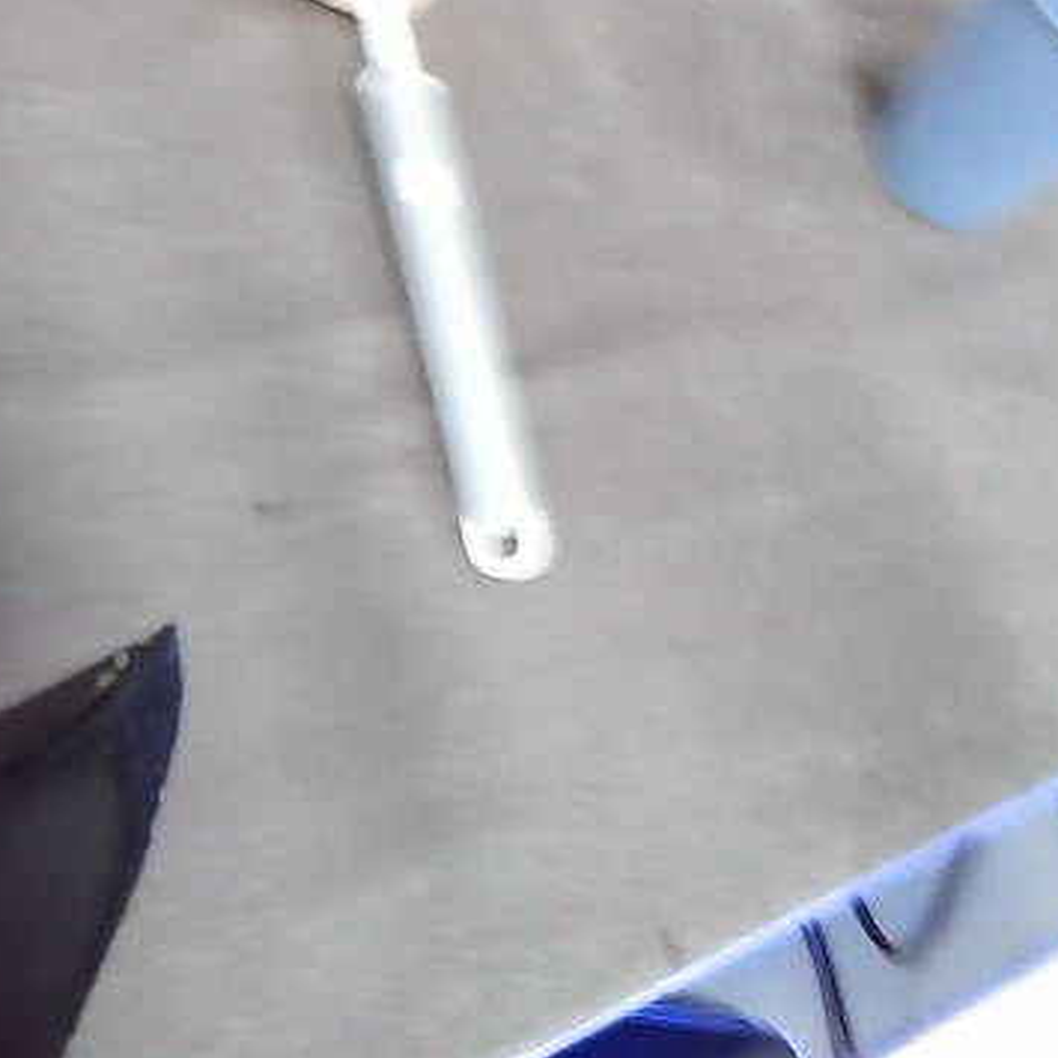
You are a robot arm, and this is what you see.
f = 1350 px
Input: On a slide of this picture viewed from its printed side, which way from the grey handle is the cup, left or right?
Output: right
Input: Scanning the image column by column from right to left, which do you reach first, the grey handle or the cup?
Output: the cup
